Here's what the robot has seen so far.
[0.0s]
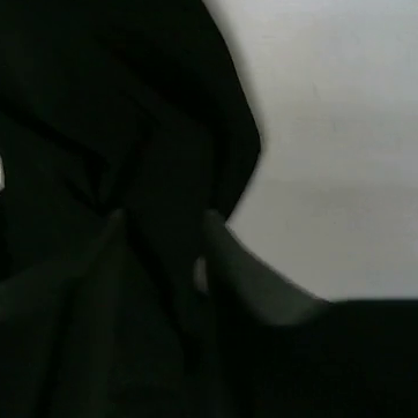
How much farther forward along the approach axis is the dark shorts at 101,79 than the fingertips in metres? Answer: 0.158 m
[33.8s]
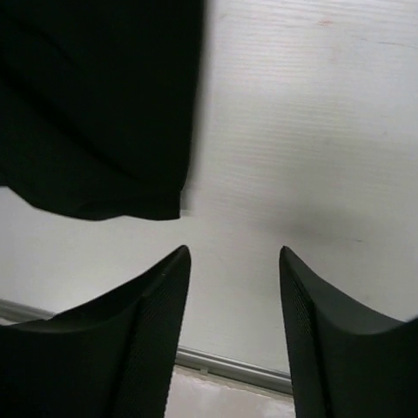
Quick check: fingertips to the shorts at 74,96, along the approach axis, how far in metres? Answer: 0.137 m
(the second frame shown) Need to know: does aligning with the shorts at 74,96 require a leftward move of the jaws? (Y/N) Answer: Y
